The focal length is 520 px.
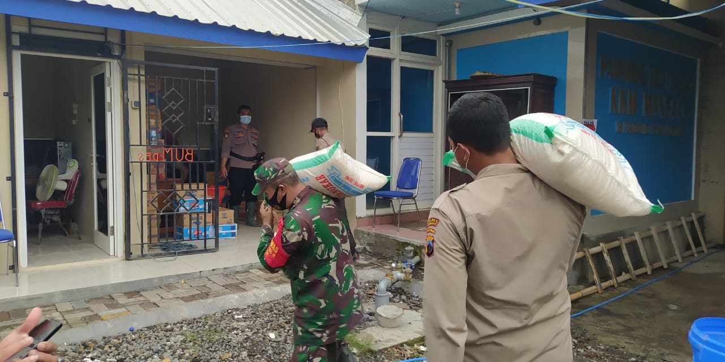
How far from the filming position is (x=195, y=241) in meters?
6.78

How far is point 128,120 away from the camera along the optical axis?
5.59 m

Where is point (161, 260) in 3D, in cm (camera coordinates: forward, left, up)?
(571, 220, -87)

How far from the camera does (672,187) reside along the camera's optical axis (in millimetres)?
7750

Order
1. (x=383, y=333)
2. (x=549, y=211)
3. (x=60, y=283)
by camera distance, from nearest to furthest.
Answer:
(x=549, y=211) < (x=383, y=333) < (x=60, y=283)

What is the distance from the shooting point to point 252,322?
4223 mm

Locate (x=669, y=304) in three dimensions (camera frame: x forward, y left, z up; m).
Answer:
(5.32, -3.13, -1.26)

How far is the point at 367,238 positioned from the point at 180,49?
3328 millimetres

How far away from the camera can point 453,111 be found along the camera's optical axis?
61.5 inches

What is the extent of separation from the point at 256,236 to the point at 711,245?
7.00 m

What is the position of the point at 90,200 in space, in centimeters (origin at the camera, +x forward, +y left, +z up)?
(641, 335, -24)

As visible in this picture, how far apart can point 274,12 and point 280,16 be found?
148mm

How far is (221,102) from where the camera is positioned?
10148 millimetres

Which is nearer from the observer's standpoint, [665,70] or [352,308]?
[352,308]

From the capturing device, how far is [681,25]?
23.8ft

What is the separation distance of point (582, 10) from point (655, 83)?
207 centimetres

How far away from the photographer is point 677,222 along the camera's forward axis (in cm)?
768

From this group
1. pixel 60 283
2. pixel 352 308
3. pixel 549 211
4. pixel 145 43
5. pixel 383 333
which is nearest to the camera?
pixel 549 211

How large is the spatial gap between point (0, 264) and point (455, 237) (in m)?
5.17

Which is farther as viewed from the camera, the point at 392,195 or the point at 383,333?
the point at 392,195

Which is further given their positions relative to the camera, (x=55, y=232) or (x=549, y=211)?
(x=55, y=232)

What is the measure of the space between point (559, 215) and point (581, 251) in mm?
4730

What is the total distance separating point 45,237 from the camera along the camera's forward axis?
22.1 ft
